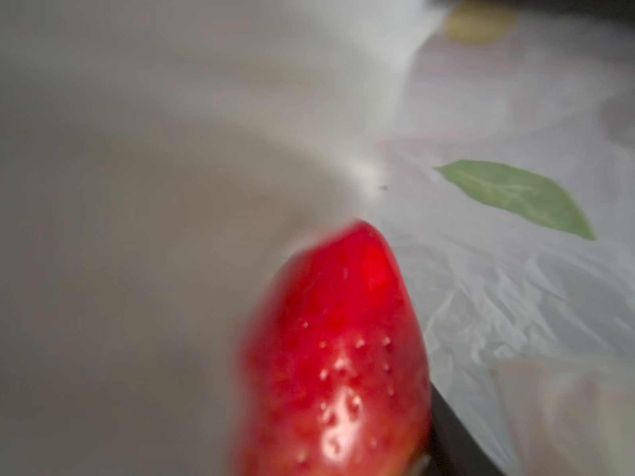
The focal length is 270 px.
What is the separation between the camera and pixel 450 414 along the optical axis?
0.073 metres

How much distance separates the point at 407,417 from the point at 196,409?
0.146 m

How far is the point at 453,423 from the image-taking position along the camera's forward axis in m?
0.069

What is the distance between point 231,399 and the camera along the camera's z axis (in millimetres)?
81

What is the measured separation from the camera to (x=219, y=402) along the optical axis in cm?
8.5

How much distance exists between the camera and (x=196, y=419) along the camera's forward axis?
0.158 m

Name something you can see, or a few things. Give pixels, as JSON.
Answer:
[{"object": "large glossy red strawberry", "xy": [337, 350]}]

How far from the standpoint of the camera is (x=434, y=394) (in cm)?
7.8

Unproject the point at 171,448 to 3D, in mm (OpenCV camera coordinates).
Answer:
(-84, 113, 155)

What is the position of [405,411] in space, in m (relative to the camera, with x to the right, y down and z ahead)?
(0.020, 0.037, 0.061)

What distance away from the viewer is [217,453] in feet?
0.233

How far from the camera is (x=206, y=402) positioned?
161mm
